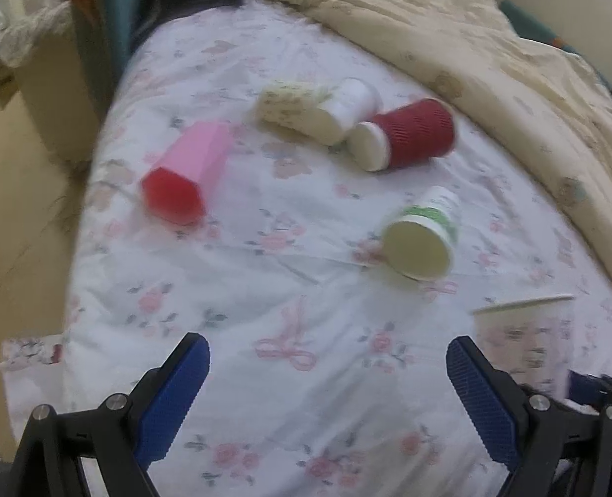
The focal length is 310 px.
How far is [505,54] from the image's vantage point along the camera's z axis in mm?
571

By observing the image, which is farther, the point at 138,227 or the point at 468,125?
the point at 468,125

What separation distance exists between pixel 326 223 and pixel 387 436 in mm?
204

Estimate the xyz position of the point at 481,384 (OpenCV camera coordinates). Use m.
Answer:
(0.055, 0.043, 0.078)

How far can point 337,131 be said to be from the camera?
13.01 inches

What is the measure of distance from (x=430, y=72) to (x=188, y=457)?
62.2 centimetres

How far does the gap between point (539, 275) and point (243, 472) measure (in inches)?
15.87

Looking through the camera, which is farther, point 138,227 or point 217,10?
point 217,10

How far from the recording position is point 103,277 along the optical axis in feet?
0.71

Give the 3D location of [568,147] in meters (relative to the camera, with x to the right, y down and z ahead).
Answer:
(0.473, -0.189, 0.380)

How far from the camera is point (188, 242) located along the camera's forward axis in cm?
26.1

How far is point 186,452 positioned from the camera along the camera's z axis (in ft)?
0.55

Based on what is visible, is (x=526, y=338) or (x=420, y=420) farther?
(x=420, y=420)

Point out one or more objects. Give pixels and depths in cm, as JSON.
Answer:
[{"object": "dark red ribbed cup", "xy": [407, 132], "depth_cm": 32.0}, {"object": "pink cup", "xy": [189, 170], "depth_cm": 23.5}, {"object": "cream patterned cup", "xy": [298, 108], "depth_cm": 31.8}, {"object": "green-and-white cup", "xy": [421, 235], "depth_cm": 25.1}, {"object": "white cup", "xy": [354, 99], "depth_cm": 33.1}, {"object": "beige quilt", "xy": [498, 64], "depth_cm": 54.2}]

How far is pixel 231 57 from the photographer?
16.09 inches

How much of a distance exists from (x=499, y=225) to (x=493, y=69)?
0.38 m

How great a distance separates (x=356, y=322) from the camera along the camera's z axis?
0.26 metres

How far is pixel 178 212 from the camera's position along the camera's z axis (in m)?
0.26
